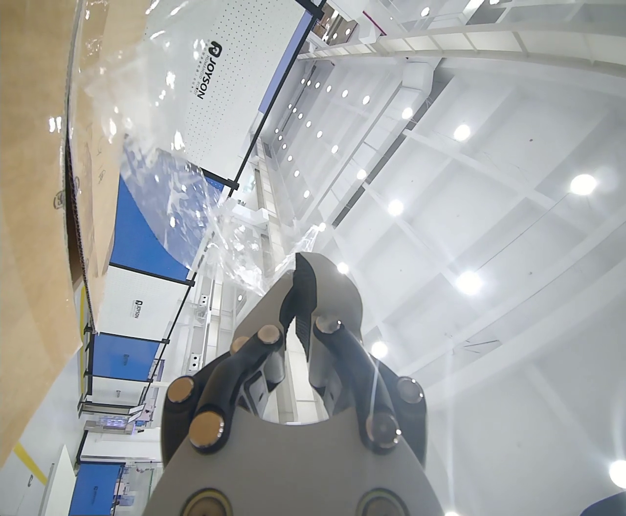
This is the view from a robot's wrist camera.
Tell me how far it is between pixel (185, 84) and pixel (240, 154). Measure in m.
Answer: 0.66 m.
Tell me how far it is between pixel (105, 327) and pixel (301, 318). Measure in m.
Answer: 4.38 m.
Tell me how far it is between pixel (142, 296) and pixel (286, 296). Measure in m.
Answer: 3.68 m.
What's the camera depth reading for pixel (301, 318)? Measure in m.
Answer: 0.10 m.
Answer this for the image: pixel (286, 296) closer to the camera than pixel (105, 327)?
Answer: Yep.
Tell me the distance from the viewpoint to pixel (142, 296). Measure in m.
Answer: 3.08 m.
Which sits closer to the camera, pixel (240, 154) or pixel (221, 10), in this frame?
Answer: Pixel (221, 10).
